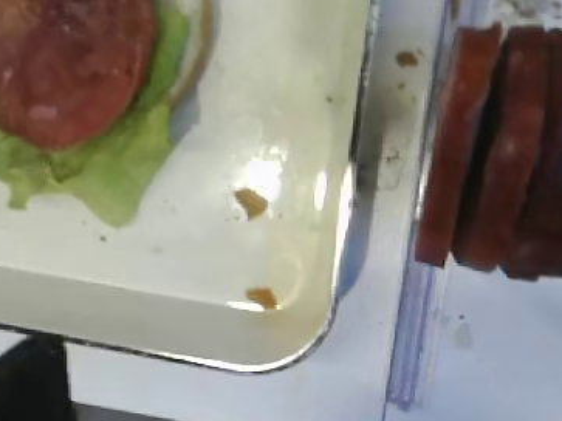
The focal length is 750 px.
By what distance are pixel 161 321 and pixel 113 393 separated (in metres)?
0.047

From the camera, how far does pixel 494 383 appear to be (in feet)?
0.835

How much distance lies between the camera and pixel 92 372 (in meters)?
0.283

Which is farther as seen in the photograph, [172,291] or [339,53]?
[172,291]

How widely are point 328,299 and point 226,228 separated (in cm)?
4.5

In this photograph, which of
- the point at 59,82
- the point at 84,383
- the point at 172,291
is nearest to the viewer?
the point at 59,82

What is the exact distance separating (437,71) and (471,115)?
0.065m

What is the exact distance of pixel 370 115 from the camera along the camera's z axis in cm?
23.7

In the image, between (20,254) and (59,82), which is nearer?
(59,82)

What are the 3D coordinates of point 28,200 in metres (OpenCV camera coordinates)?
(-0.082, -0.003, 0.252)

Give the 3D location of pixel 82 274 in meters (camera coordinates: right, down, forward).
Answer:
(-0.069, 0.022, 0.269)

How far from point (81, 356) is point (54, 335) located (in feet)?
0.115

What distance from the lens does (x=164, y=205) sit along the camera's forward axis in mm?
256

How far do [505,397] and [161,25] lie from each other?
16.4 cm

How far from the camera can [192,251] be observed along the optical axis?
25.9 centimetres

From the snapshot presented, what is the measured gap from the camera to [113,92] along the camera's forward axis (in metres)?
0.212

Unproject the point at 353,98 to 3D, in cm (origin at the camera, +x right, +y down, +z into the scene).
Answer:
(2.3, -3.5, 23.3)

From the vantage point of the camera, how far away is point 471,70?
170 mm

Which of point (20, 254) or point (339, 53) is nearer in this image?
point (339, 53)

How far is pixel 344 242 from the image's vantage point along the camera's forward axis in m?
0.224

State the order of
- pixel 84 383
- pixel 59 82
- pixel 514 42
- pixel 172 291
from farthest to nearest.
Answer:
pixel 84 383 → pixel 172 291 → pixel 59 82 → pixel 514 42

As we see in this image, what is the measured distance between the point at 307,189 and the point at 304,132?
19mm

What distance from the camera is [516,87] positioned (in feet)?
0.560
